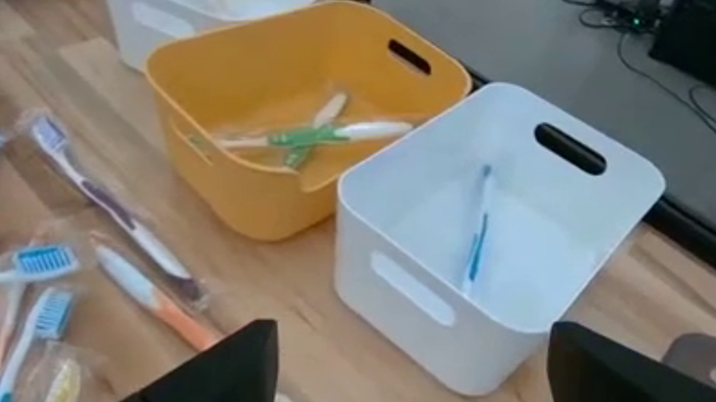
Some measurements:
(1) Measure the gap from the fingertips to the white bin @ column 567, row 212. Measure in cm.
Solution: 36.0 cm.
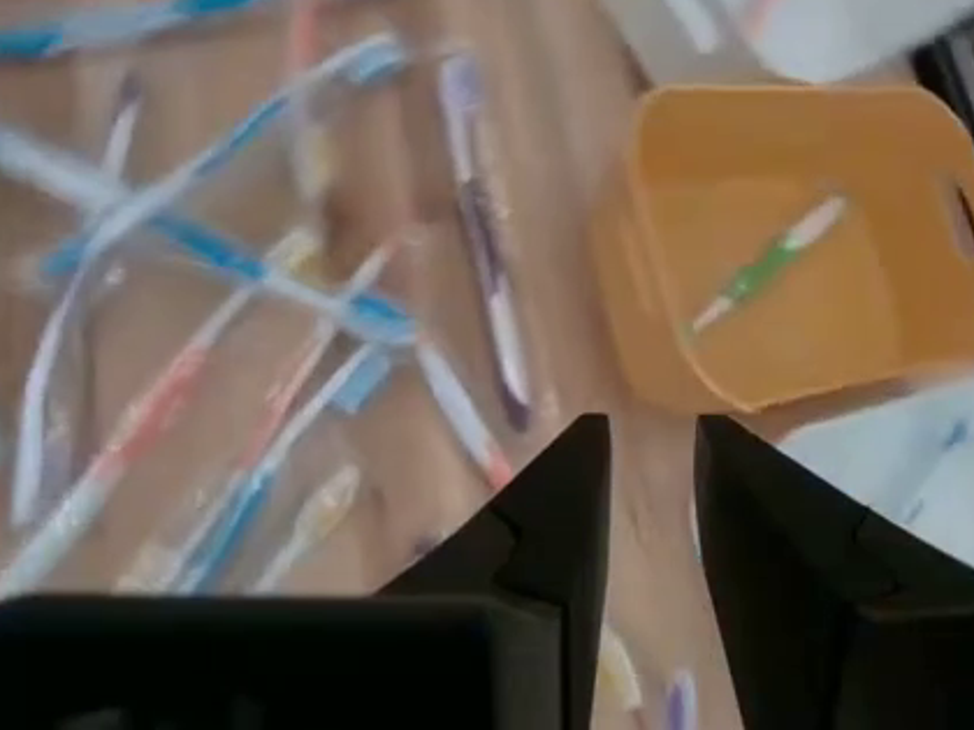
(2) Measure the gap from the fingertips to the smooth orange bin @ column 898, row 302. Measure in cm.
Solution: 36.2 cm.
